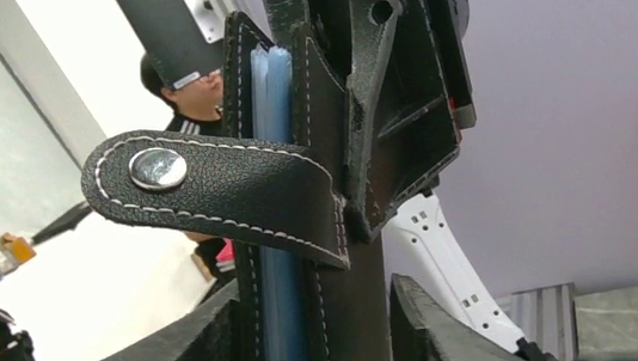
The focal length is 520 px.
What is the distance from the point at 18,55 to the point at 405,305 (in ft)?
12.08

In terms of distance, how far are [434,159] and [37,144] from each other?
11.260ft

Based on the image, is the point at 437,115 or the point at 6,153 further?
the point at 6,153

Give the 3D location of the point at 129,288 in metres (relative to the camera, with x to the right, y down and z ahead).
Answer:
(-0.806, 0.464, 2.227)

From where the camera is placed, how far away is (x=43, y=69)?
126.74 inches

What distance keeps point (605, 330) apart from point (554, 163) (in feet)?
0.79

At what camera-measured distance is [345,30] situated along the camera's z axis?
191 millimetres

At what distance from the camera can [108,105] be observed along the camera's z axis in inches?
132.39

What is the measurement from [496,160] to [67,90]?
10.125 ft

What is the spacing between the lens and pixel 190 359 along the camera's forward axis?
8.8cm

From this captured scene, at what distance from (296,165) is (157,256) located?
8.226 feet

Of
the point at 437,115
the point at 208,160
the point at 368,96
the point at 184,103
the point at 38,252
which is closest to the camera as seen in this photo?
the point at 208,160

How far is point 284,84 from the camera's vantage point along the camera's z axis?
138 mm

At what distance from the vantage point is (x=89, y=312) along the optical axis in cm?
204.1

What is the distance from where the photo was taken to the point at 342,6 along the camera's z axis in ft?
0.63

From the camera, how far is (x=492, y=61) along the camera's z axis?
2.256 ft

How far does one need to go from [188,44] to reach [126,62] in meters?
2.92

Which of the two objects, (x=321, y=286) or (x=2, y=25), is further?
(x=2, y=25)

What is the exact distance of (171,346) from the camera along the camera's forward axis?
8.9 centimetres

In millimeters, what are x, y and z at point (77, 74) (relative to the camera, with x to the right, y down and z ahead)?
(-1456, -632, 3253)

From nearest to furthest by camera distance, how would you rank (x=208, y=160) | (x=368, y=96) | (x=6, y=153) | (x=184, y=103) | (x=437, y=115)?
(x=208, y=160) < (x=368, y=96) < (x=437, y=115) < (x=184, y=103) < (x=6, y=153)

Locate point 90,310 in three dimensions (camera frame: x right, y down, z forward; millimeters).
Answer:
(-899, 512, 2052)

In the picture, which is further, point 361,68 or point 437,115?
point 437,115
